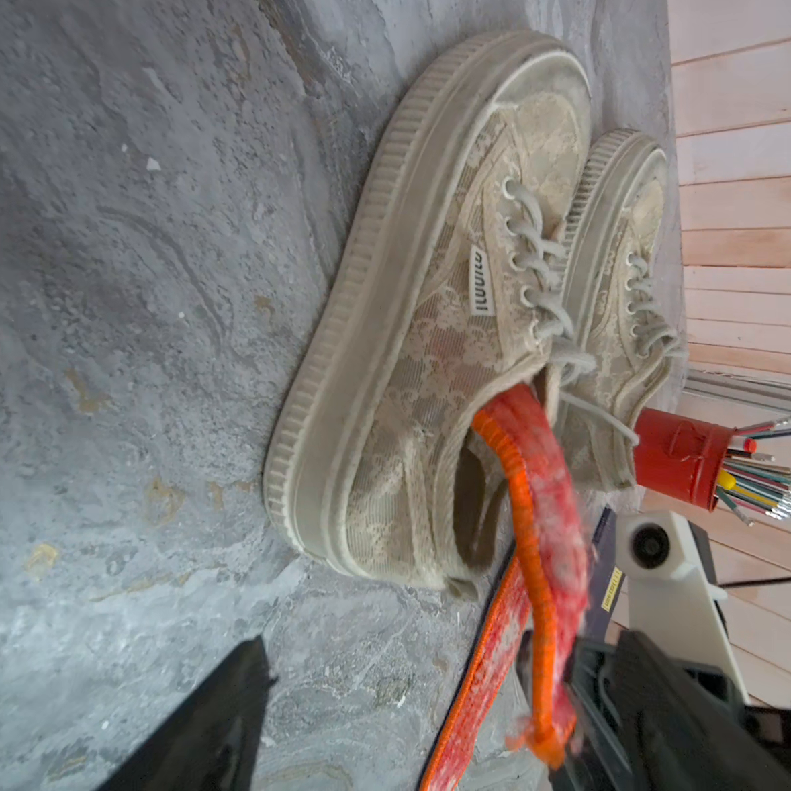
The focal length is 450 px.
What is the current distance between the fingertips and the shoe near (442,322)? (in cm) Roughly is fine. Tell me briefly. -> From the end effector fingertips to the shoe near (442,322) it is 10 cm.
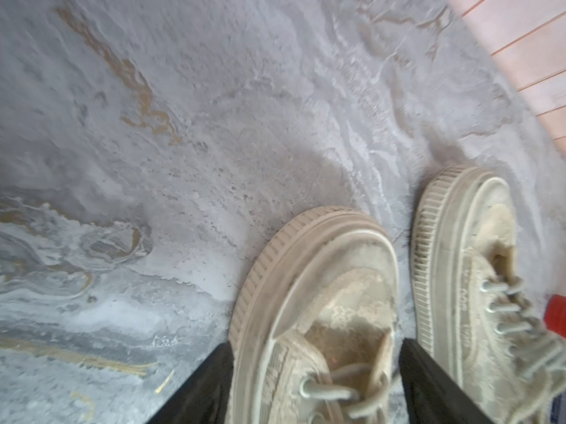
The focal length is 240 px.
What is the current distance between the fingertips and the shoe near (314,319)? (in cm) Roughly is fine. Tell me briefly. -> From the end effector fingertips to the shoe near (314,319) it is 3 cm.
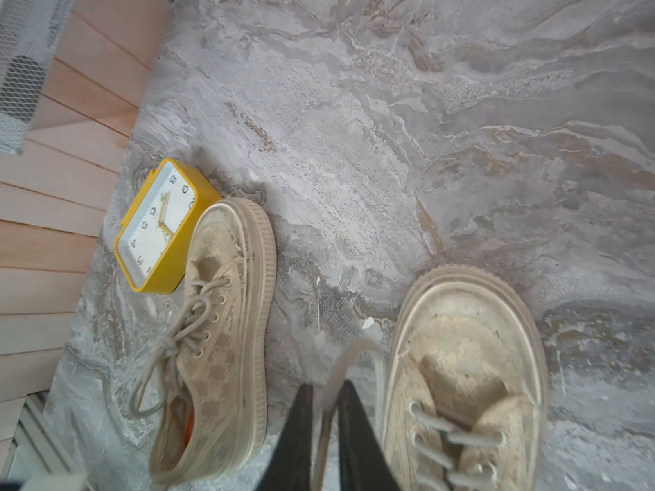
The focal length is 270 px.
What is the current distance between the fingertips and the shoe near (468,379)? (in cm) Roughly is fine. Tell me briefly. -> From the end effector fingertips to the shoe near (468,379) it is 11 cm.
